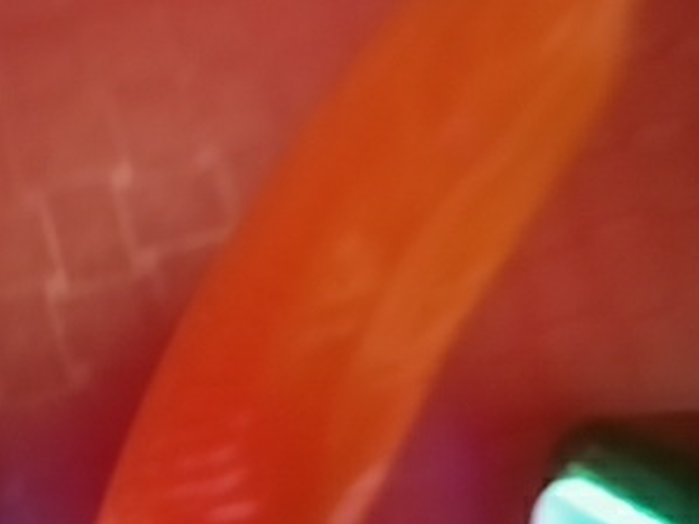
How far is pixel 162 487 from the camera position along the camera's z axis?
71 mm

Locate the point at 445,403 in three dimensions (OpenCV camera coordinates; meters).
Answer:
(0.010, 0.014, 0.078)

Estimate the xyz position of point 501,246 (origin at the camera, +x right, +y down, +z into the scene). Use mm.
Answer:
(16, -2, 81)

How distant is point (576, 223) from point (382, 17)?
29mm

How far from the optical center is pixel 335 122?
7.8 cm

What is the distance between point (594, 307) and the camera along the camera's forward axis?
8.3cm

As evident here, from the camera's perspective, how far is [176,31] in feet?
0.25

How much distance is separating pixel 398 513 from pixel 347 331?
0.061ft

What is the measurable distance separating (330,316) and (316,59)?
26 mm

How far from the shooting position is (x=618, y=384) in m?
0.08

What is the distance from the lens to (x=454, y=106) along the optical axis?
8.1 centimetres

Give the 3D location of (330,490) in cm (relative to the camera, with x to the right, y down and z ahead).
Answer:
(-0.2, 2.2, 7.5)

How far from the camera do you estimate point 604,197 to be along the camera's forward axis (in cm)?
8.4

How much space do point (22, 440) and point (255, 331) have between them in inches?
0.96

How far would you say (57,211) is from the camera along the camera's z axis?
7.1 centimetres

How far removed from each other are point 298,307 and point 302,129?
0.058 ft

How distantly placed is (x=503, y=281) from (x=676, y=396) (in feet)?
0.07

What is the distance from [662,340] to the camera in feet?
0.28
